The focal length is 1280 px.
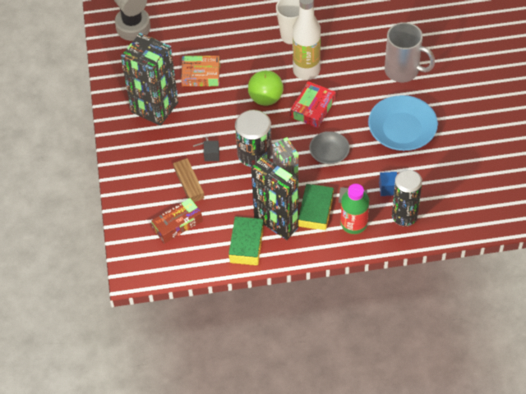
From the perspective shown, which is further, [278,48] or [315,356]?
[315,356]

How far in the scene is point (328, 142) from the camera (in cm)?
274.5

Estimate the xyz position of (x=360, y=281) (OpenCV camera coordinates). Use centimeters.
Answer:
(25.0, 21.7, 329.8)

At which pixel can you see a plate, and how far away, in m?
(403, 122), 2.769 m

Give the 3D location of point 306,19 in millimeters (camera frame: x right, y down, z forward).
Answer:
(91, -375, 2701)

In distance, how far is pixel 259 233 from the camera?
2585 mm

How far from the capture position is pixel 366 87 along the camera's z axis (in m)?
2.830

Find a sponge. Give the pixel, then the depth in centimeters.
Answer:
(316, 207), 262.4 centimeters

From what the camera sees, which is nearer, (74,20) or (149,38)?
(149,38)

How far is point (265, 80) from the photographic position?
9.052ft

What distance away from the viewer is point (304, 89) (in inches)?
110.05

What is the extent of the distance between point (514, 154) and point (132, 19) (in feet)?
2.948

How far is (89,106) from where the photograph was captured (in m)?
3.638

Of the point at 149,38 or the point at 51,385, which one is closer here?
the point at 149,38

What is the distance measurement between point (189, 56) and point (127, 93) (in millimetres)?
211

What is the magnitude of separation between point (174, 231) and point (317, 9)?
68.6cm

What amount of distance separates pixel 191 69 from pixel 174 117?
122 mm

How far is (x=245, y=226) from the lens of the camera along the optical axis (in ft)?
8.514

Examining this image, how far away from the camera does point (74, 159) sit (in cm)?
353.6
